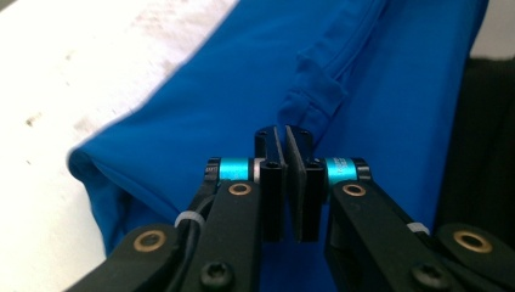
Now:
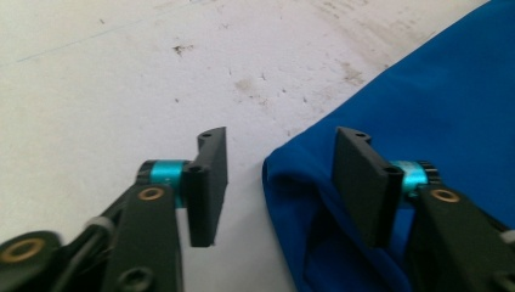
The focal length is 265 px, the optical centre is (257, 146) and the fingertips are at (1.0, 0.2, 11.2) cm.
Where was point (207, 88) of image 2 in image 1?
[52, 141]
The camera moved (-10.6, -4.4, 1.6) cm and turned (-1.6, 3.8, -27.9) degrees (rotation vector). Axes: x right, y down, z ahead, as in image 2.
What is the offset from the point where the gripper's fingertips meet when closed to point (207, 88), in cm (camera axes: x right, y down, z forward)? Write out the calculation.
Match in image 1: (52, 141)
Lens distortion: small
Without the rotation = (52, 141) rotated by (1.6, -3.8, 27.9) degrees = (52, 28)
Disparity in x = 52 - 207 = -155 px
Pixels from centre = 52 - 257 = -205 px
Depth = (focal length * move right - pixels from centre * move ahead) / disparity = (265 * (-10.6) - (-205) * 1.6) / (-155) = (-2809 - (-328)) / (-155) = -2481 / (-155) = 16.0 cm
Right of the camera = (x - centre x) * depth / focal length = (207 - 257) * 16.0 / 265 = -3.0 cm
Down from the camera = (y - centre y) * depth / focal length = (88 - 146) * 16.0 / 265 = -3.5 cm
Offset = (right, down, depth) - fingertips = (-3.0, -3.5, 16.0) - (1.0, 0.2, 11.2) = (-4.0, -3.7, 4.8) cm
Between the fingers? no
